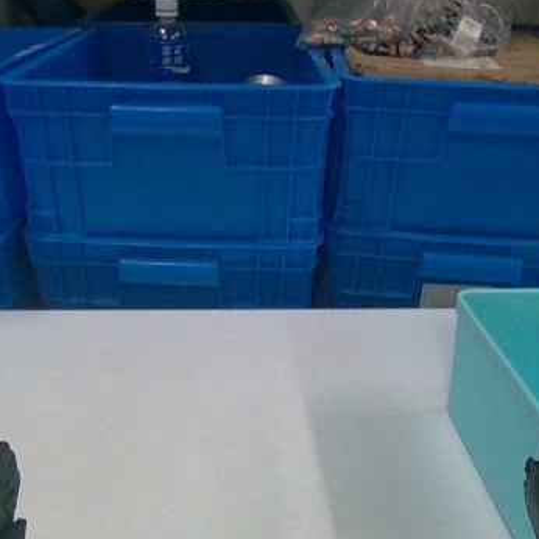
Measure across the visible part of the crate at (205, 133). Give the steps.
Actual size: about 29.1 cm
Edges: (18, 129), (326, 136)
Size in the image = sqrt((326 - 18)^2 + (136 - 129)^2) = 308 px
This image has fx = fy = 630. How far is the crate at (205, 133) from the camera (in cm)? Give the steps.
Distance from the camera = focal length * actual size / size in the image = 630 * 29.1 / 308 = 59.5 cm
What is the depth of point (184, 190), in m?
0.622
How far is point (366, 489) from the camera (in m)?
0.425
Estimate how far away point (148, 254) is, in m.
0.653
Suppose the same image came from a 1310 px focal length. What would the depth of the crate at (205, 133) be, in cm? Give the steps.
Distance from the camera = focal length * actual size / size in the image = 1310 * 29.1 / 308 = 123.8 cm
